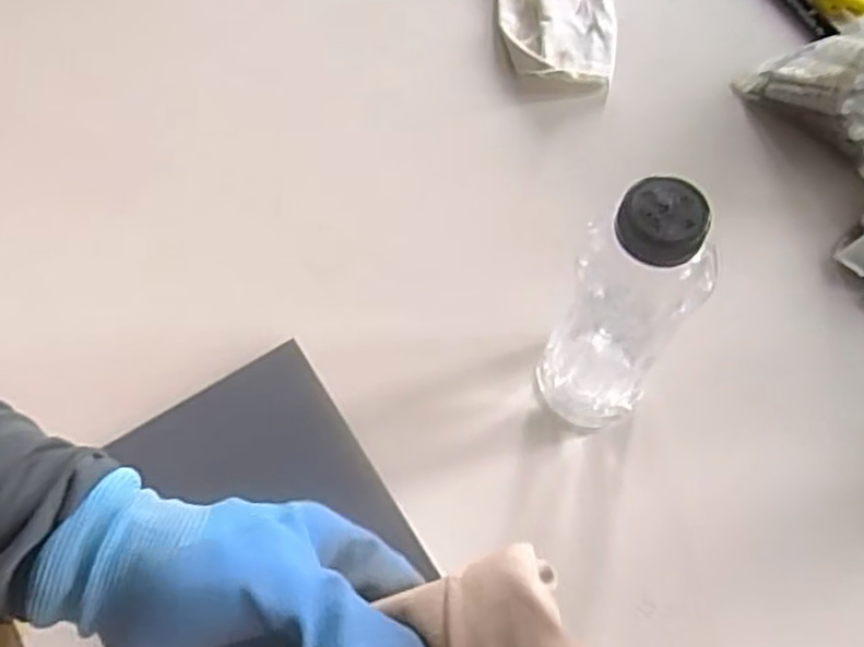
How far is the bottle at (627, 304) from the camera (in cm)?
45.7
